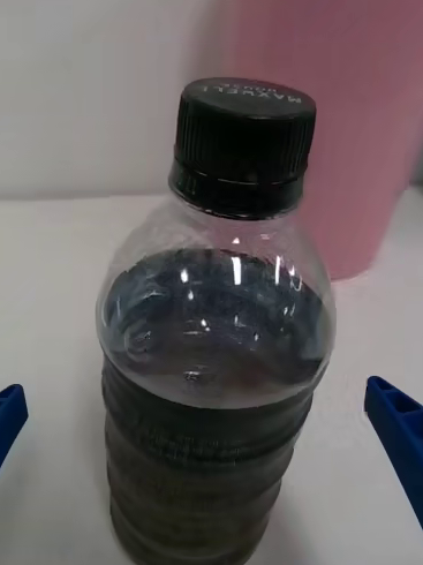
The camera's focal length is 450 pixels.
How far from the camera would you say the spot at [338, 52] is? Reply in plain English.

Its depth is about 0.249 metres.

Roughly how far is the spot at [152, 487] from the spot at [24, 14] in the actual scene? Reply in plain English.

I get 0.344 metres.

How far does the camera sit from the spot at [24, 14]? Reply in plain English.

Close to 0.326 metres.

From this vantage point, how far off is the spot at [422, 122]? Reply in plain English.

It's 0.292 metres away.

What is the Euclidean distance between the spot at [1, 443] and the spot at [239, 507]? Reply in plain English.

Somewhere around 0.075 metres.

From where this photo was taken, how far away is the spot at [239, 507]? Reply in plain English.

About 0.146 metres.

